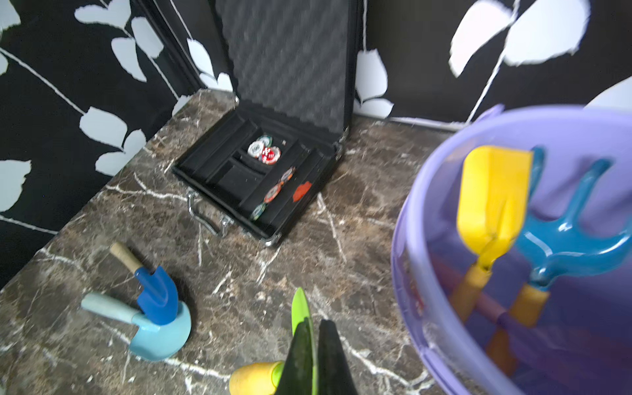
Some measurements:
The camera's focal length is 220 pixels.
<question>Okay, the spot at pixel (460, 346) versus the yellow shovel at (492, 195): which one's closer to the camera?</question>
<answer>the spot at pixel (460, 346)</answer>
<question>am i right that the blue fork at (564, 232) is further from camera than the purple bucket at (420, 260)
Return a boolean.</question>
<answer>true</answer>
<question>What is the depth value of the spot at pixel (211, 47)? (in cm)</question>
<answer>roughly 56.0 cm</answer>
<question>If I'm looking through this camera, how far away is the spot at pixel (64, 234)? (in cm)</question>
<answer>roughly 46.7 cm</answer>
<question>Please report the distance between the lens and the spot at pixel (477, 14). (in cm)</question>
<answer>roughly 29.7 cm</answer>
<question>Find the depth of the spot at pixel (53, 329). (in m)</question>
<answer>roughly 0.364 m</answer>
